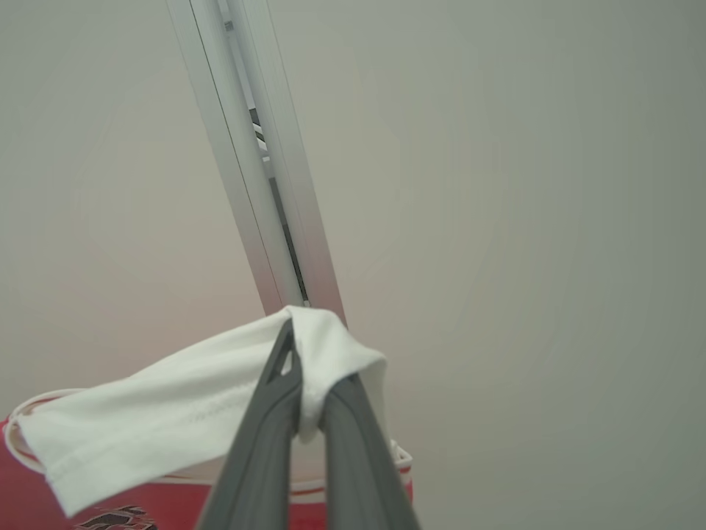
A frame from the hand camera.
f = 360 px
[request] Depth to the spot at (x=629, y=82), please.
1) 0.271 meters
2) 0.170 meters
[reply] 1
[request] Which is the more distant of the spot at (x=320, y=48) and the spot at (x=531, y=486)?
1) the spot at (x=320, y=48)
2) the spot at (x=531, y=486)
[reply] 2
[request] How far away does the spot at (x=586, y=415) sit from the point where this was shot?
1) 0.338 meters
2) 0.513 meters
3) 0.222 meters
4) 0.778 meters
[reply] 1
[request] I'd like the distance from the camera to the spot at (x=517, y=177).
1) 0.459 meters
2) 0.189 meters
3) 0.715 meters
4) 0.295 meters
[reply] 4
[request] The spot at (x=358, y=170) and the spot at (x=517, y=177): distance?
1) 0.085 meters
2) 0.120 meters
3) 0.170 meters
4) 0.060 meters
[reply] 2
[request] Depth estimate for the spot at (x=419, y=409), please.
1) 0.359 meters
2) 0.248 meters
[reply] 1
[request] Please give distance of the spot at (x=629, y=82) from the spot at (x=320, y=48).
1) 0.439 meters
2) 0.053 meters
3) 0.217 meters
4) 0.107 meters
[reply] 3
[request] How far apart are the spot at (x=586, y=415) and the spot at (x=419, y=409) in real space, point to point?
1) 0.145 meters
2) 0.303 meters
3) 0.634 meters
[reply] 1
